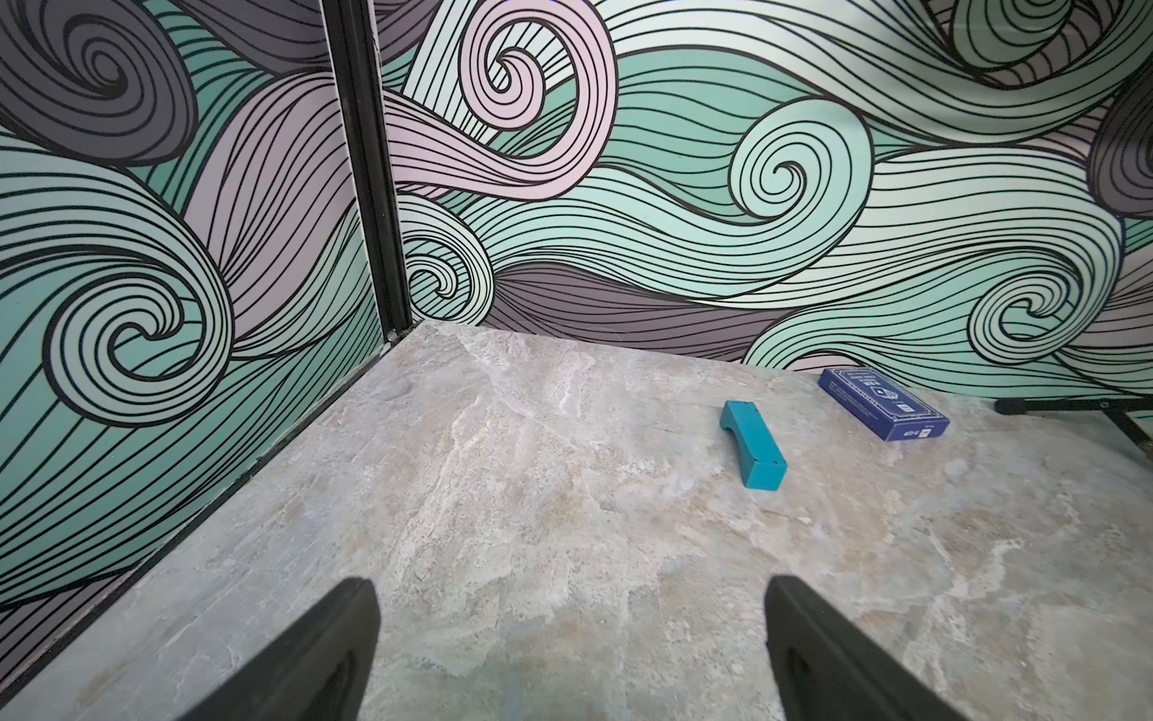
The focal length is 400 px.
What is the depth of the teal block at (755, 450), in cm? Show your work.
Physical size ~ 7.5 cm
Edges: (735, 401), (772, 490)
Apparent size = sqrt((772 - 735)**2 + (490 - 401)**2) = 96 px
Depth = focal length * physical size / apparent size = 400 * 7.5 / 96 = 31.2 cm
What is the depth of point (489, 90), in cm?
41.2
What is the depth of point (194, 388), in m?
0.298
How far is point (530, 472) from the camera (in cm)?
30.7
